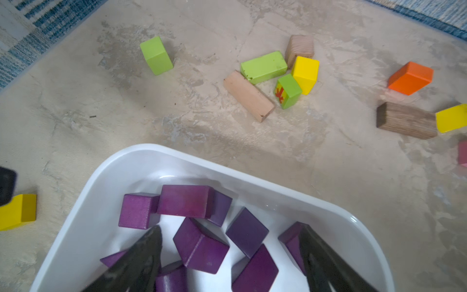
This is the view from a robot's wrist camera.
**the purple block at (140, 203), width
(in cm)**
3.2 cm.

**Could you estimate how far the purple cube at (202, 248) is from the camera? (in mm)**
158 mm.

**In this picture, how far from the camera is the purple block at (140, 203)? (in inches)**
6.7 in.

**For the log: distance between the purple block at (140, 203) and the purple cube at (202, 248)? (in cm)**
7.6 cm.

